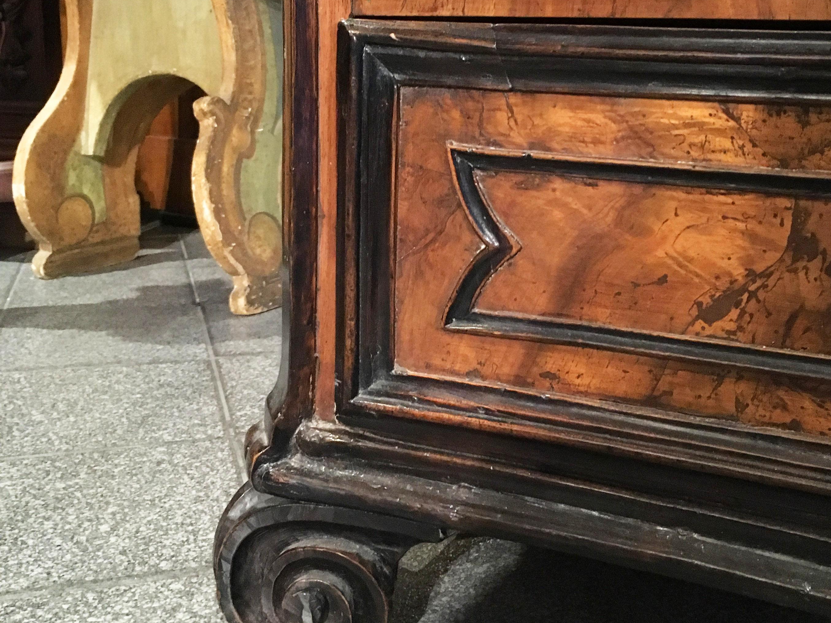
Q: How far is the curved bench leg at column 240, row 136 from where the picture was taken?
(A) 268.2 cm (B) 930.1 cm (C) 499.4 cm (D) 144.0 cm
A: (D)
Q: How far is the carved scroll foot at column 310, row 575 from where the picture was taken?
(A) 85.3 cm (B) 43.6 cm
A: (A)
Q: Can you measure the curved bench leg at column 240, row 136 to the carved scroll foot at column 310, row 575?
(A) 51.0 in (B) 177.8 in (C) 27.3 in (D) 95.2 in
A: (C)
